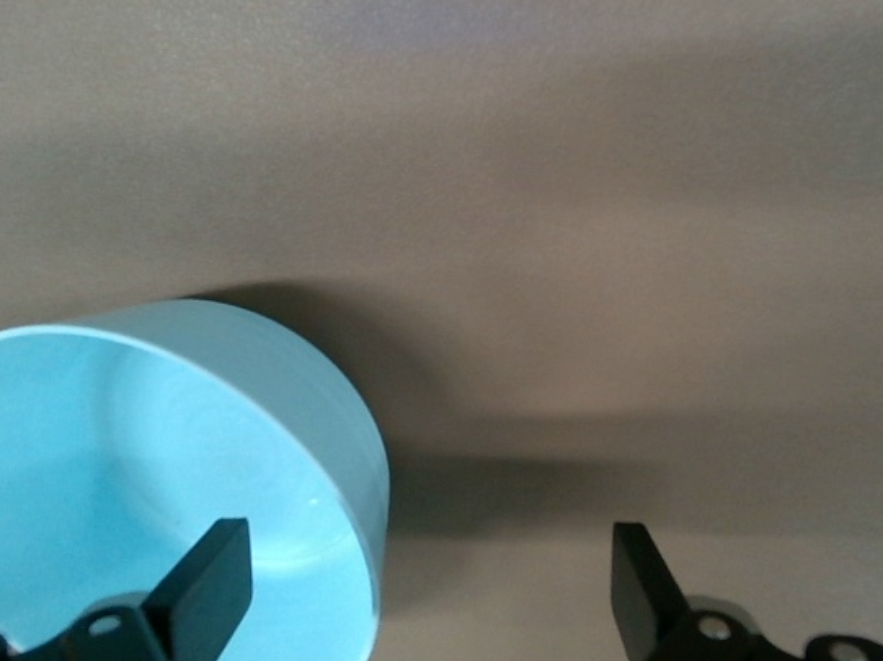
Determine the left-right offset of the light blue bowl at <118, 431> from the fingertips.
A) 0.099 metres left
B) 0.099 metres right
A
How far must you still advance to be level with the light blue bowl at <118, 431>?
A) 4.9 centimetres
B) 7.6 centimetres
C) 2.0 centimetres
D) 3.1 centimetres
D
